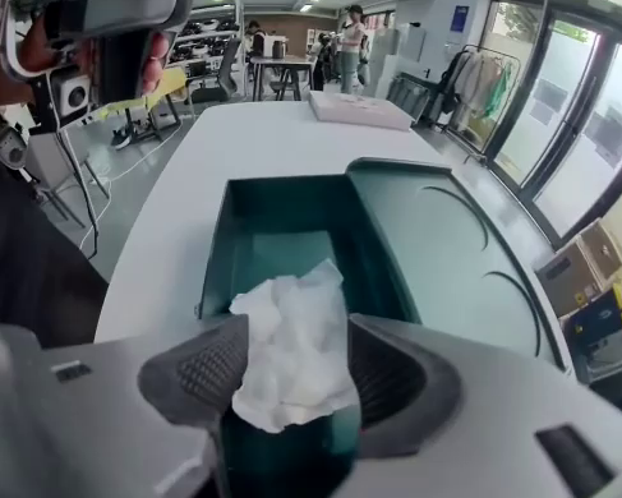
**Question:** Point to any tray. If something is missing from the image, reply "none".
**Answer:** [271, 239]

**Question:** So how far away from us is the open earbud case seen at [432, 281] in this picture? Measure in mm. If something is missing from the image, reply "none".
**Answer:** none

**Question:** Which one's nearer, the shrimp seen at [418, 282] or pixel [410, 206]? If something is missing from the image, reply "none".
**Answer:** none

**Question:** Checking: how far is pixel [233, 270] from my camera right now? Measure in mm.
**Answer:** 181 mm

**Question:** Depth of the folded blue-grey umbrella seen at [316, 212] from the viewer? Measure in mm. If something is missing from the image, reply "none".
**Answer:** none

